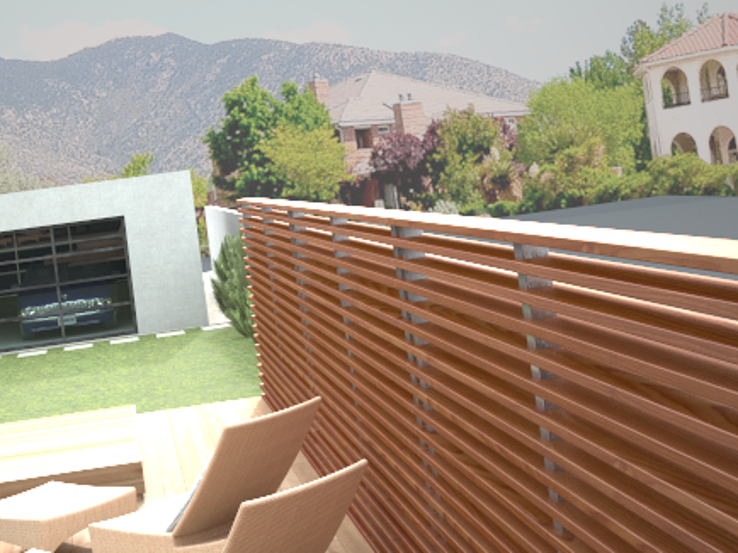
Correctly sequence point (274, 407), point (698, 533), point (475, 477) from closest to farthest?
point (698, 533), point (475, 477), point (274, 407)

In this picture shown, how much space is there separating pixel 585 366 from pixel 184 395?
14.9 m

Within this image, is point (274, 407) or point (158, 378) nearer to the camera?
point (274, 407)

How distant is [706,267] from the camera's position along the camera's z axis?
2986mm

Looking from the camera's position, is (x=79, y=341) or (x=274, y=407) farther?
(x=79, y=341)

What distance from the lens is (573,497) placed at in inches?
164

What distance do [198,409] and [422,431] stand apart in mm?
7270

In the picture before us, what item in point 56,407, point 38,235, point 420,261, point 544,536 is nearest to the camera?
point 544,536

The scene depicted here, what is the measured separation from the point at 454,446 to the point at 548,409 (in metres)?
1.43

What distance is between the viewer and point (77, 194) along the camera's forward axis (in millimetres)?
26648

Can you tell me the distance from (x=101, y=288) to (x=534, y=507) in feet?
74.8

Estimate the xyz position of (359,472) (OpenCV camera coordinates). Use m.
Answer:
(-0.04, 0.75, 6.08)

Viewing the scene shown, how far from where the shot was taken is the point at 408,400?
6.47 m

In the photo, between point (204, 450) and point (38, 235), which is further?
point (38, 235)

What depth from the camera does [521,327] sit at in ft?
14.5

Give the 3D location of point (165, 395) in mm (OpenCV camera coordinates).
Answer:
(-2509, 1446, 18826)

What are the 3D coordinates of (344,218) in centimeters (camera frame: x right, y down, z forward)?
(-13, -31, 804)

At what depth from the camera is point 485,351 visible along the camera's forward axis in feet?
16.9

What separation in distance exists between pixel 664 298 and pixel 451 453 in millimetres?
2588

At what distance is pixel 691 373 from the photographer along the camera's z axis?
10.6 feet

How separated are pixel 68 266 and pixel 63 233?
58 cm

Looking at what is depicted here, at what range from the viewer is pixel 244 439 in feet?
24.3

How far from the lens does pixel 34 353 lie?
26073 millimetres
